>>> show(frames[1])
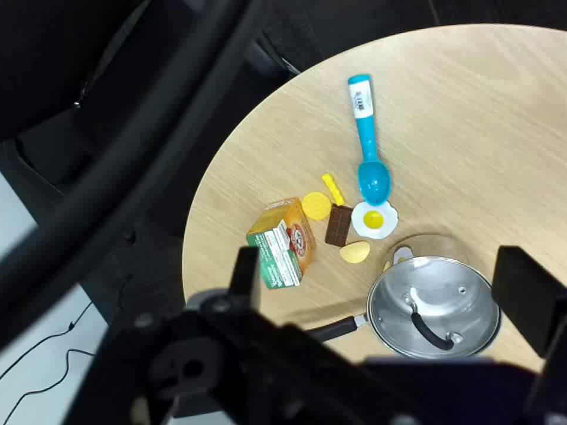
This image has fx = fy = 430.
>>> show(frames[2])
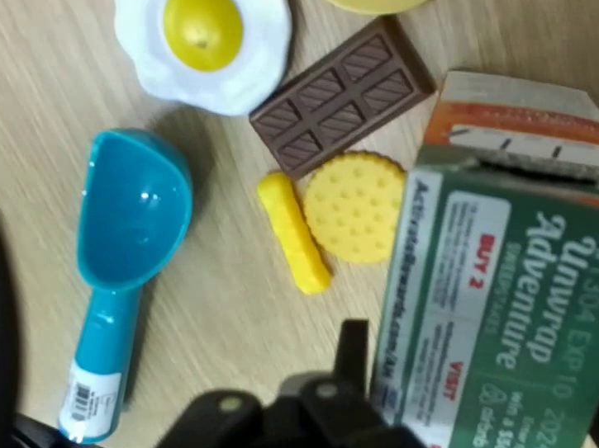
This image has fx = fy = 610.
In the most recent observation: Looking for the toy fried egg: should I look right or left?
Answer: left
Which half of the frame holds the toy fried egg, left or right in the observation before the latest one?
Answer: right
